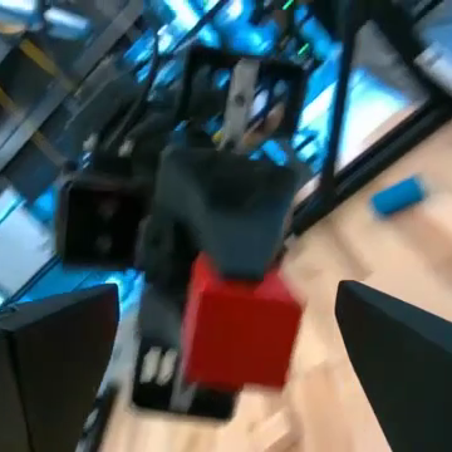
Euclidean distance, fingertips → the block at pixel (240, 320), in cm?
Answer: 0.9
